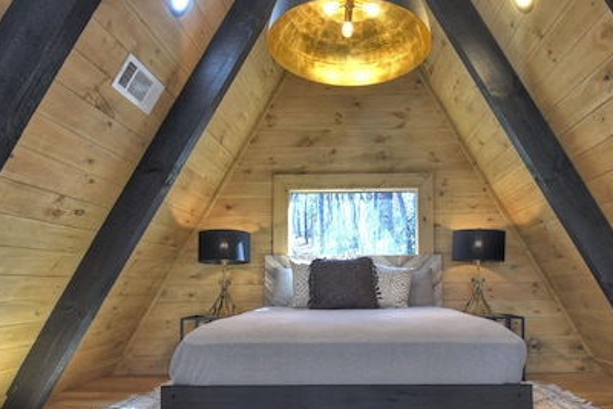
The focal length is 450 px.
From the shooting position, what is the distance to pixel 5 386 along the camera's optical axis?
2725mm

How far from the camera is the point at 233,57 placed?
8.48 feet

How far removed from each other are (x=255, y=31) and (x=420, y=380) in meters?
2.01

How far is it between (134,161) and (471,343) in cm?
201

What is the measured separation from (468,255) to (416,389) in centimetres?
183

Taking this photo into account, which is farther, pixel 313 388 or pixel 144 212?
pixel 144 212

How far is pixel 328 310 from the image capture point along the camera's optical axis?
297 cm

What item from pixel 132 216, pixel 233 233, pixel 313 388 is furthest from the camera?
pixel 233 233

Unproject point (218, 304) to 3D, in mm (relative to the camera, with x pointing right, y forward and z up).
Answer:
(-720, 3765, -835)

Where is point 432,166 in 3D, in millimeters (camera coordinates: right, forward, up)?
(1106, 3862, 327)

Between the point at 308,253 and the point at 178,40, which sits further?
the point at 308,253

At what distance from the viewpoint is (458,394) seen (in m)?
1.72

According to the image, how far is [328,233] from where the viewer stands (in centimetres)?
396

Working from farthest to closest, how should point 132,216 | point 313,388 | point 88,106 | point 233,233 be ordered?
point 233,233, point 132,216, point 88,106, point 313,388

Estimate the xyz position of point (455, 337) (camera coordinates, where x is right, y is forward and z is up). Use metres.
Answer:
(0.63, 1.80, -0.56)

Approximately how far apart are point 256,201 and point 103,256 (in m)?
1.59

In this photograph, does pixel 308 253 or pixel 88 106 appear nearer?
pixel 88 106

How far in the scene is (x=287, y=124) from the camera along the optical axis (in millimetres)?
4037

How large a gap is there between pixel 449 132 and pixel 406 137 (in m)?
0.37

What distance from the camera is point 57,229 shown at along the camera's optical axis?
2.40 metres

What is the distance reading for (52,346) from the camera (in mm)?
2647

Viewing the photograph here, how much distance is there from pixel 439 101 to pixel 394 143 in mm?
522

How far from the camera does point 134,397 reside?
9.86 ft
